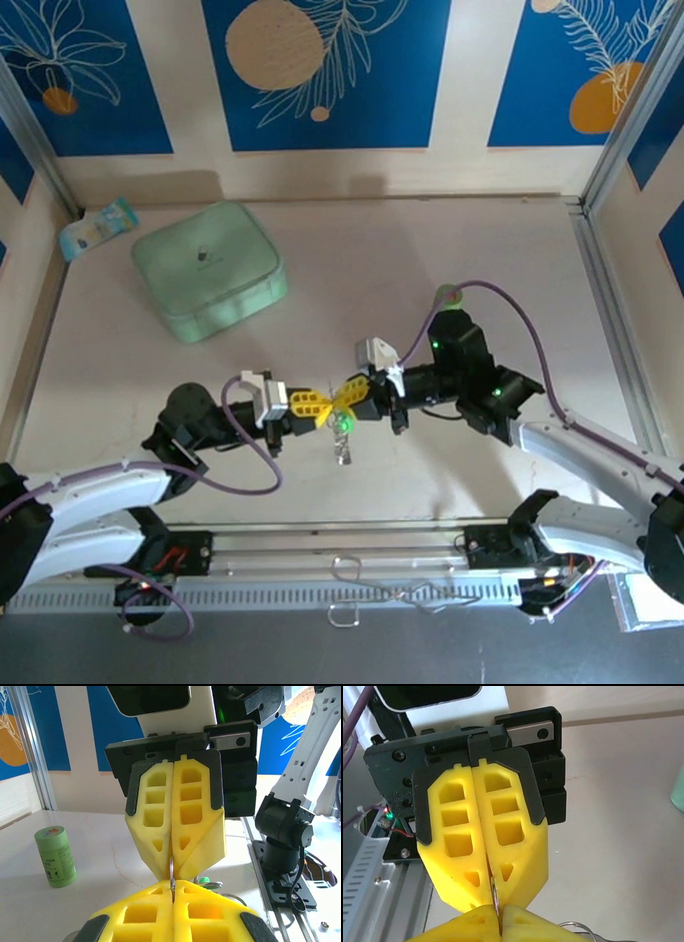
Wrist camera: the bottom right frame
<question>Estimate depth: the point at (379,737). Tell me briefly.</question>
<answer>Estimated at 333 millimeters.</answer>
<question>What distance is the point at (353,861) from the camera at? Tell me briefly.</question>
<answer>401 millimeters or so.</answer>
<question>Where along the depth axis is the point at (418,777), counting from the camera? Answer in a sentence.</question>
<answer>I'd say 124 millimeters.</answer>
